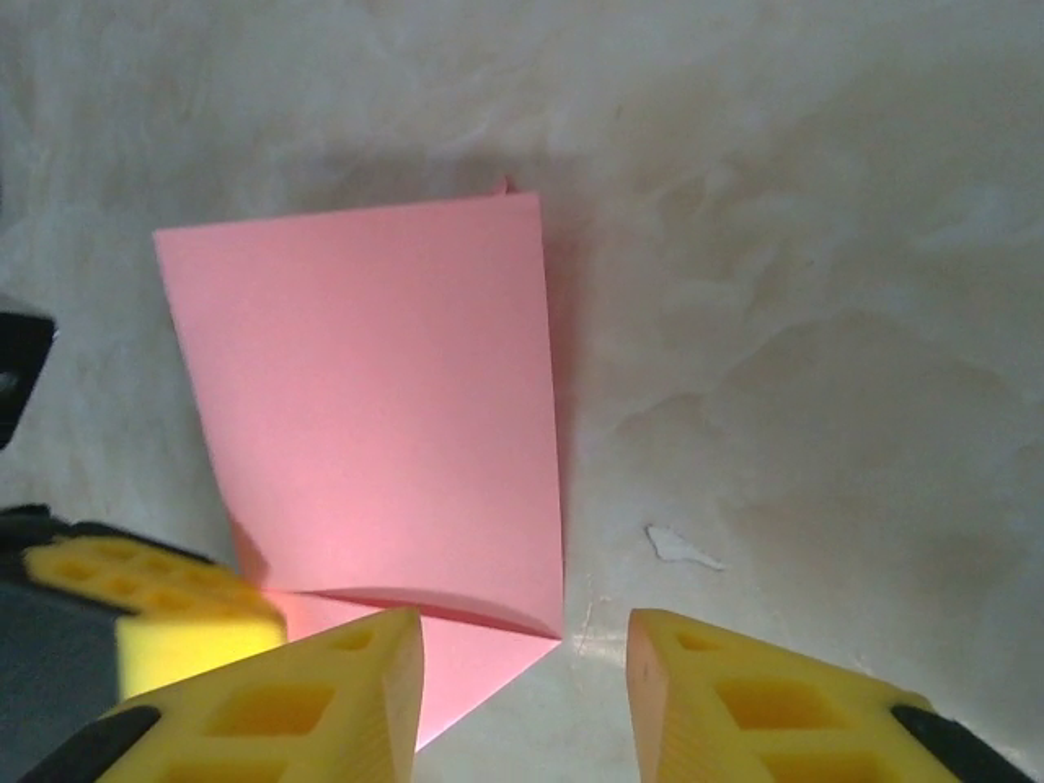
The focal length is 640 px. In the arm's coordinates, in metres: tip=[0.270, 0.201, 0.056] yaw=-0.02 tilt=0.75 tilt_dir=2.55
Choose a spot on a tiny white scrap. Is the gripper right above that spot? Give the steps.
Tiny white scrap: at (684, 547)
Where the gripper would land: (666, 559)
Error right in the picture ≈ 0.004 m
Error up in the picture ≈ 0.004 m
Picture right, in the arm's axes = (cos(yaw), sin(yaw)) = (cos(-0.02), sin(-0.02)) = (1.000, -0.020)
Picture up, in the arm's axes = (-sin(yaw), cos(yaw)) = (0.020, 1.000)
Move = error right * picture right + error up * picture up = 0.004 * (1.000, -0.020) + 0.004 * (0.020, 1.000) = (0.004, 0.004) m
Goal = tip + move = (0.270, 0.201) + (0.004, 0.004) = (0.274, 0.205) m
Distance to move = sqrt(0.004^2 + 0.004^2) = 0.006 m
Lined up (within 0.02 m)? 0.006 < 0.02, so yes
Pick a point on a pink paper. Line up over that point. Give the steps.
Pink paper: at (377, 393)
Where the gripper would land: (666, 559)
Error right in the picture ≈ -0.067 m
Error up in the picture ≈ 0.033 m
Picture right, in the arm's axes = (cos(yaw), sin(yaw)) = (cos(-0.02), sin(-0.02)) = (1.000, -0.020)
Picture up, in the arm's axes = (-sin(yaw), cos(yaw)) = (0.020, 1.000)
Move = error right * picture right + error up * picture up = -0.067 * (1.000, -0.020) + 0.033 * (0.020, 1.000) = (-0.066, 0.034) m
Goal = tip + move = (0.270, 0.201) + (-0.066, 0.034) = (0.204, 0.235) m
Distance to move = sqrt((-0.066)^2 + 0.034^2) = 0.074 m
Lined up before moving (within 0.02 m)? 0.074 >= 0.02, so no
